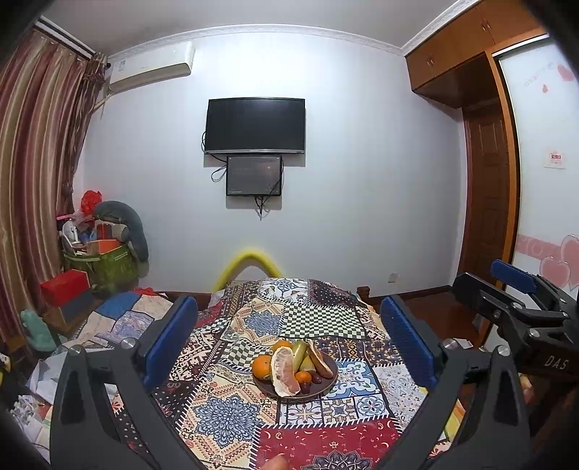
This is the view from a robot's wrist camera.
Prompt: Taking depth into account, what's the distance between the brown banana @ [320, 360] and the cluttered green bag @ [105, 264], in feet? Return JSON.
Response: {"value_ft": 4.9}

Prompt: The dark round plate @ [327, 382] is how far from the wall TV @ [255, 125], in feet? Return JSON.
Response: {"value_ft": 5.1}

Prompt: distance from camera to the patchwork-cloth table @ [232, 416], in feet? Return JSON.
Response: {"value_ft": 1.0}

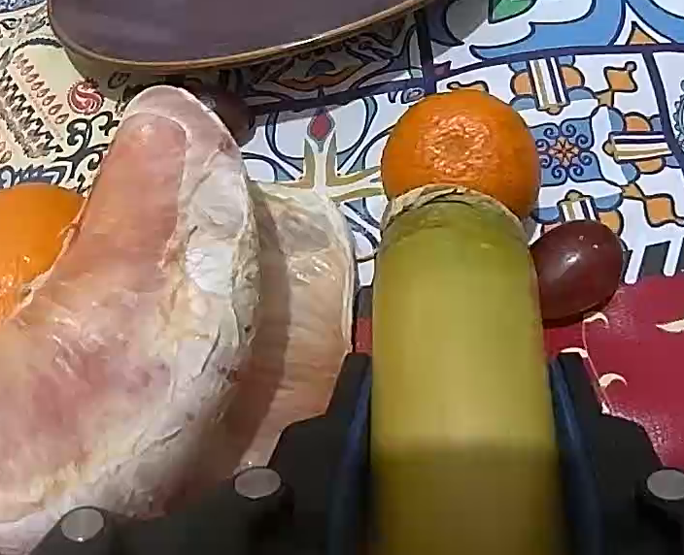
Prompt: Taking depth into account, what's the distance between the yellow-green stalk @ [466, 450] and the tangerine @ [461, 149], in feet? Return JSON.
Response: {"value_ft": 0.2}

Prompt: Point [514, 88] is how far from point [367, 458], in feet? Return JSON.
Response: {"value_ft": 0.4}

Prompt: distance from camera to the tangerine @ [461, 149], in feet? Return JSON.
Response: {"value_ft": 0.4}

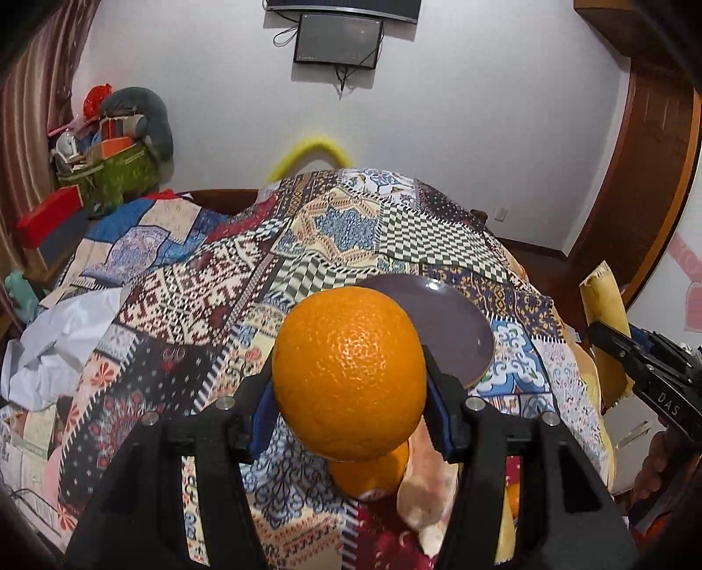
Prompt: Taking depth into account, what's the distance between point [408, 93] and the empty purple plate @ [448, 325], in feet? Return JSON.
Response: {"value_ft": 4.3}

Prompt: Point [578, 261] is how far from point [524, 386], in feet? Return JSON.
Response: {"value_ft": 7.0}

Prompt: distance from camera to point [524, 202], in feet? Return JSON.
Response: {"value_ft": 5.1}

